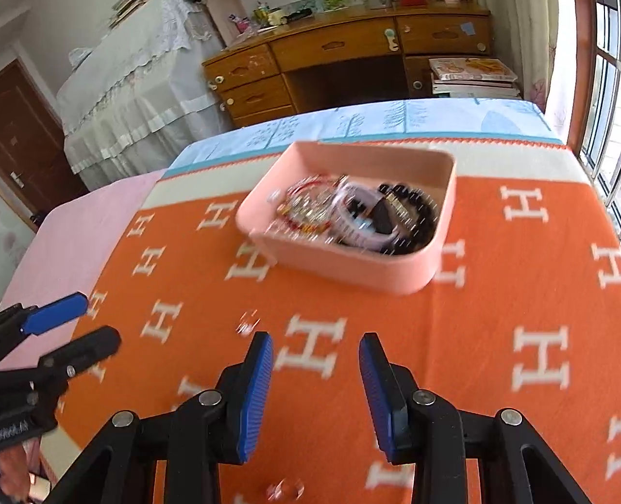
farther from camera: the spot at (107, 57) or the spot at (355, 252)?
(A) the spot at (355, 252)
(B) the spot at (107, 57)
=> B
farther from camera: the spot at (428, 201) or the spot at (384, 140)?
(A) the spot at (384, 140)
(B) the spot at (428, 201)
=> A
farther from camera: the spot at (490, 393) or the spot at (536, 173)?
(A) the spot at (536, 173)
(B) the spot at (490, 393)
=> A
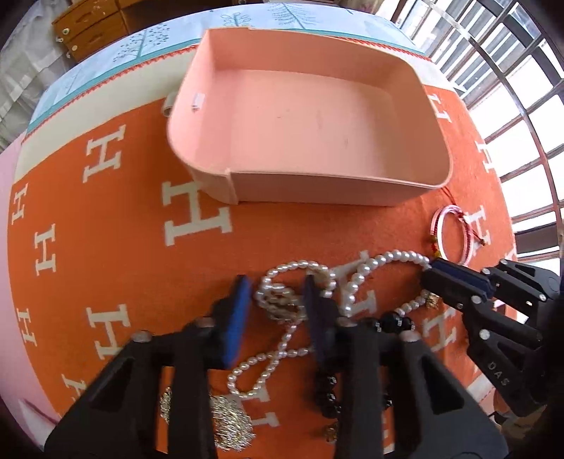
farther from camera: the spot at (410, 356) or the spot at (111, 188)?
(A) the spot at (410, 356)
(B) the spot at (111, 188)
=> B
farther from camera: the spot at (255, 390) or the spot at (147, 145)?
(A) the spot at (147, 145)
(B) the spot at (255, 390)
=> A
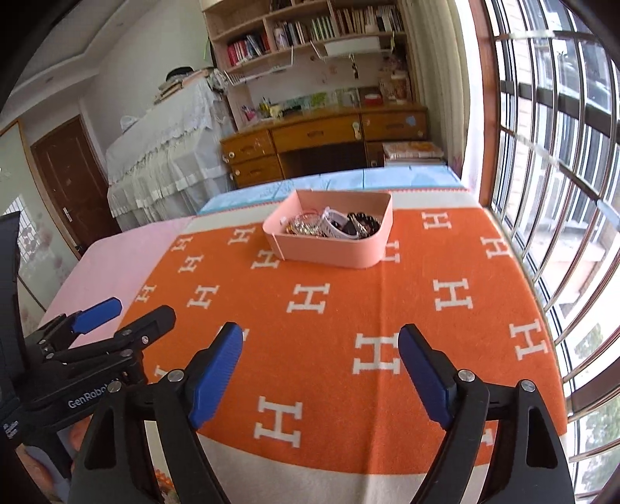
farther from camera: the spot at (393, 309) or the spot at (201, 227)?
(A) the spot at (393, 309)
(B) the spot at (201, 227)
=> B
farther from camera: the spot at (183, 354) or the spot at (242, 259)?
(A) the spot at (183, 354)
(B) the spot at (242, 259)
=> B
